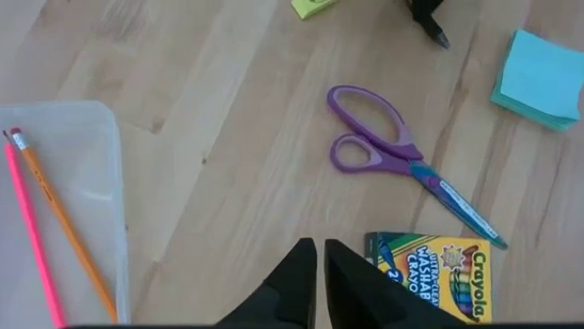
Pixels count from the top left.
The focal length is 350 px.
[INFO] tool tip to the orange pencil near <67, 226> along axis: 14.9 centimetres
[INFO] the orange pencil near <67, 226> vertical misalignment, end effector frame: down: 6.0 centimetres
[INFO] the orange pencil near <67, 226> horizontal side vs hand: left
